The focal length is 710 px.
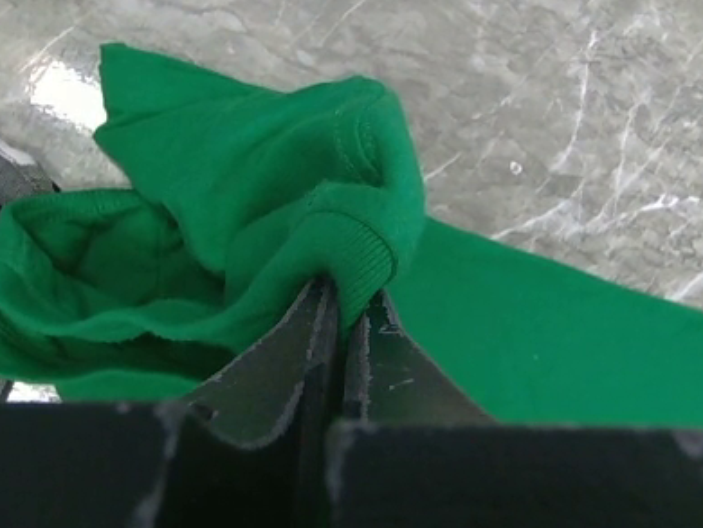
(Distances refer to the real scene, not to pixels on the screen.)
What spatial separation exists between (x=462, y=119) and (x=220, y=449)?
339mm

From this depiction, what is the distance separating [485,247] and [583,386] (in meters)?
0.097

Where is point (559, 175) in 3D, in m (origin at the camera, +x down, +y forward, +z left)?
(-0.049, 0.382, -0.115)

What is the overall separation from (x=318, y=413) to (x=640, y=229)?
36.1 centimetres

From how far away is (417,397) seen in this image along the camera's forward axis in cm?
8.4

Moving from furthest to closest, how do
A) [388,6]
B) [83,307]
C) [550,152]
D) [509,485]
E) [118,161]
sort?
[550,152] → [388,6] → [118,161] → [83,307] → [509,485]

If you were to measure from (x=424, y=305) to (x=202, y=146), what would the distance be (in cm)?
14.0

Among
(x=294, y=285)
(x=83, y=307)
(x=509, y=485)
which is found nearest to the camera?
(x=509, y=485)

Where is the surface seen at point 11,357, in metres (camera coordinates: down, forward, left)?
(0.034, 0.268, 0.125)

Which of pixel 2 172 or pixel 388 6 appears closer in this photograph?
pixel 2 172

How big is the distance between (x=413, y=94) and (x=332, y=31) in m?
0.052

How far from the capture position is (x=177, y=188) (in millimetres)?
290

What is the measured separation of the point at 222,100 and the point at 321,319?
0.227 m

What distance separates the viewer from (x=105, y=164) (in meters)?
0.320

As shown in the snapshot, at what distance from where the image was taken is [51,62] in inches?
12.23

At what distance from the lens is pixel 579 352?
38.9 centimetres

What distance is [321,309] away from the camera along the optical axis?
0.391 ft

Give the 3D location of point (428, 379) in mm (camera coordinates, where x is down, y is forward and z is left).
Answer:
(14, 90, -10)

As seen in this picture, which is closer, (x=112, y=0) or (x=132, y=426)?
(x=132, y=426)

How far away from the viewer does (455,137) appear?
14.34 inches

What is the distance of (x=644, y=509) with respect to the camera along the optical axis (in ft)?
0.103

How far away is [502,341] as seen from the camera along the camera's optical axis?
376mm

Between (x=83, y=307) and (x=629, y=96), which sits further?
(x=629, y=96)
